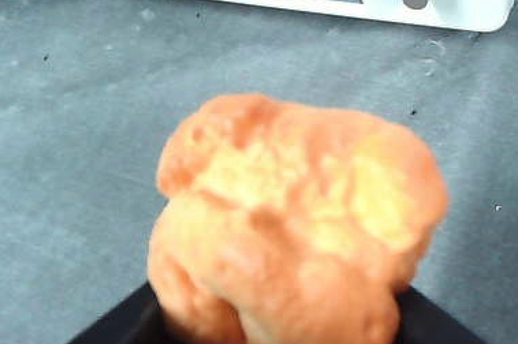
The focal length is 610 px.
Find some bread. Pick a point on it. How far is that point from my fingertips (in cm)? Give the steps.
Where the fingertips would meet: at (276, 292), depth: about 12.3 cm
Bread: at (295, 224), depth: about 9.5 cm
Ahead = object depth - fingertip depth = 9.5 - 12.3 = -2.8 cm
Right of the fingertips: about 0.3 cm
Down from the fingertips: about -1.7 cm
Total distance = sqrt(ahead^2 + right^2 + down^2) = sqrt((-2.8)^2 + 0.3^2 + (-1.7)^2) = 3.3 cm
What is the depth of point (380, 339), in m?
0.096
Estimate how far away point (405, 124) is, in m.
0.296
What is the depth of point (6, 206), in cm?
33.4
